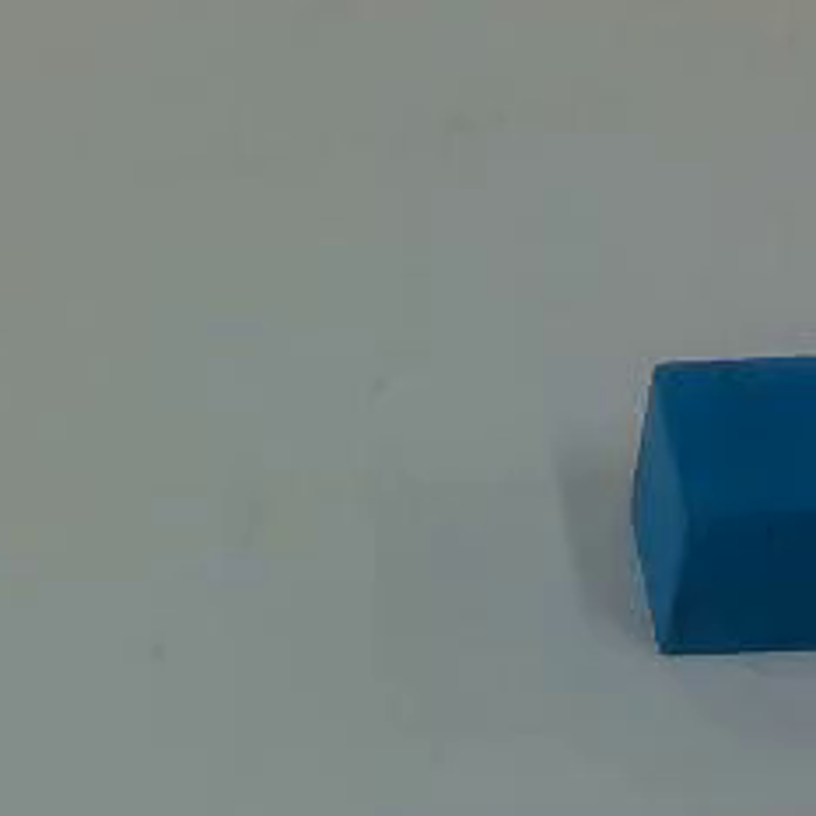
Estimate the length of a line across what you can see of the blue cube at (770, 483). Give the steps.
Real size ~ 6.7 cm
Endpoints: (765, 358), (778, 649)
Size in pixels = sqrt((778 - 765)**2 + (649 - 358)**2) = 291 px
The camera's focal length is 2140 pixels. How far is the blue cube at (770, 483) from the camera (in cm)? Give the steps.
Depth = focal length * real size / size in pixels = 2140 * 6.7 / 291 = 49.3 cm
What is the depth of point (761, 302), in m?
0.587
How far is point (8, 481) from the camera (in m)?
0.552
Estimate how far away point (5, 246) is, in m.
0.614
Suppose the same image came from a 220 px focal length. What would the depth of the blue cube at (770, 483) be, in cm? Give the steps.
Depth = focal length * real size / size in pixels = 220 * 6.7 / 291 = 5.1 cm
